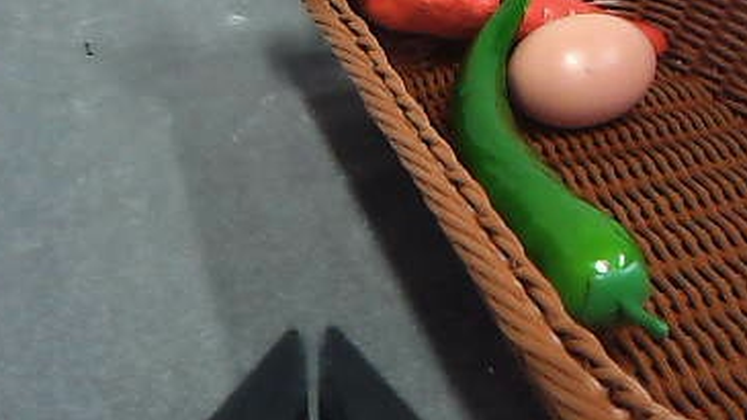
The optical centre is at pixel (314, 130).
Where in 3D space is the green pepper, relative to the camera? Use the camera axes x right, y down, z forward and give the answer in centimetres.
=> (7.0, 1.5, 29.3)
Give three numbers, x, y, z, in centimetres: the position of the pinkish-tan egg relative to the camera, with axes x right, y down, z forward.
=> (10.2, -2.3, 35.2)
